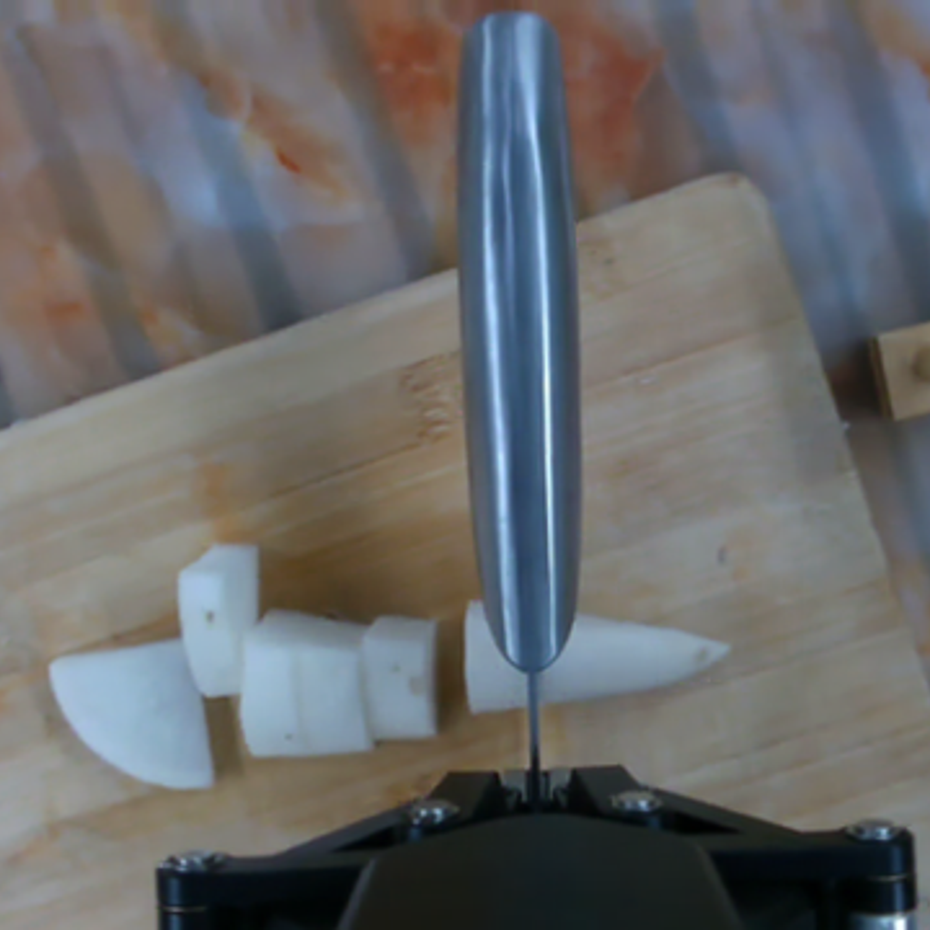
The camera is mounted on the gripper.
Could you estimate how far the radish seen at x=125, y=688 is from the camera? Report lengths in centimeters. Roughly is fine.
29 centimeters from the camera.
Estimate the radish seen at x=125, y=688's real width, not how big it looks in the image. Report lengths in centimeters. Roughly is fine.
Looks like 3 centimeters.
